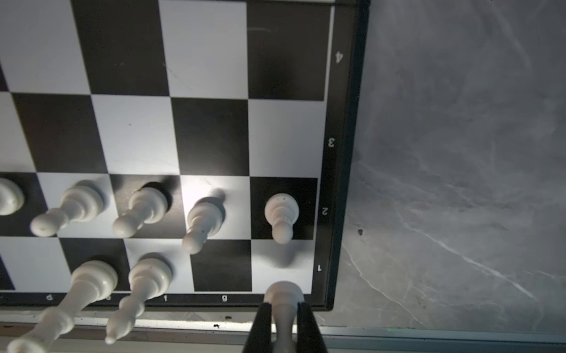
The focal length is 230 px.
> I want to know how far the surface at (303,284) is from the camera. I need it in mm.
about 128 millimeters
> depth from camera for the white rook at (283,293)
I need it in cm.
about 9.9 centimeters
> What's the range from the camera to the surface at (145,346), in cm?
about 17.6 centimeters
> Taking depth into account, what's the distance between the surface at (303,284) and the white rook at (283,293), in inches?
about 1.3 inches
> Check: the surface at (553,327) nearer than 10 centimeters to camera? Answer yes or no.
no
